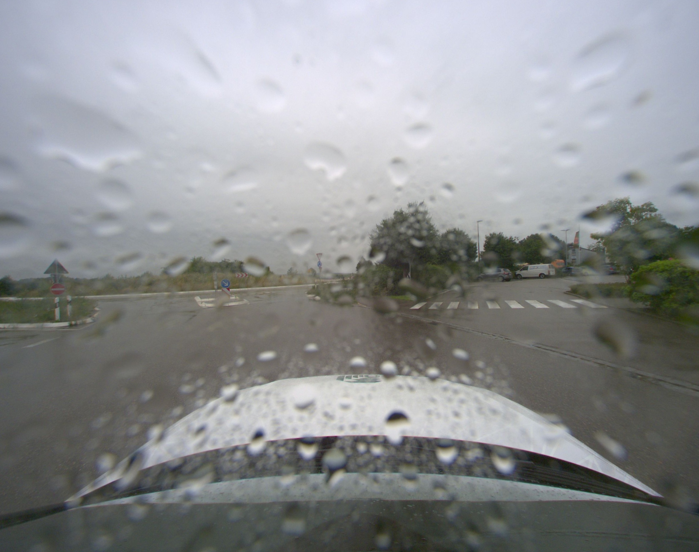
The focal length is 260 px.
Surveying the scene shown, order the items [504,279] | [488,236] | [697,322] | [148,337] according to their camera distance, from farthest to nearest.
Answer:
[488,236]
[504,279]
[148,337]
[697,322]

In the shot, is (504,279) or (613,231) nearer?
(613,231)

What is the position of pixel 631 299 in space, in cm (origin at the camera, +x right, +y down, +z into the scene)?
(877, 73, 806)

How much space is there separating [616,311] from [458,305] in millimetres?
5110

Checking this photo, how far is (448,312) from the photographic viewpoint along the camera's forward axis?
32.7 feet

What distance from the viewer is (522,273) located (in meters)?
37.7

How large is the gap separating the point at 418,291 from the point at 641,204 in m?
11.6

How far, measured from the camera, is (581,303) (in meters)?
9.91

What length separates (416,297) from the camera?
16244 millimetres

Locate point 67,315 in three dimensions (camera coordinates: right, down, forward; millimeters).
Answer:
(-13929, 1909, 13418)

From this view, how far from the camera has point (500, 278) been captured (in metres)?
30.4

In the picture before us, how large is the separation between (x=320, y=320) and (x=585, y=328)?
7.54 m

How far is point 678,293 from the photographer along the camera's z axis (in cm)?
635

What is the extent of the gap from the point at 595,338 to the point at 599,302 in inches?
229

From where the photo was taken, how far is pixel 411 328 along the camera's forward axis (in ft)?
24.8

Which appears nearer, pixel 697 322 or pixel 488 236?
pixel 697 322

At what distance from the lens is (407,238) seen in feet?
55.0

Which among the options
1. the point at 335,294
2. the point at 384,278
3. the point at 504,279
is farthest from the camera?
the point at 504,279

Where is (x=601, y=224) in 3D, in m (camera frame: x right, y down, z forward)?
(11.89, -2.39, 12.22)

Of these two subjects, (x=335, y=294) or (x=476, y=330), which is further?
(x=335, y=294)

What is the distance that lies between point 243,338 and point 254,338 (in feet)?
1.03

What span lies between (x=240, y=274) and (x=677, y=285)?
1447 inches

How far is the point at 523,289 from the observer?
16741mm
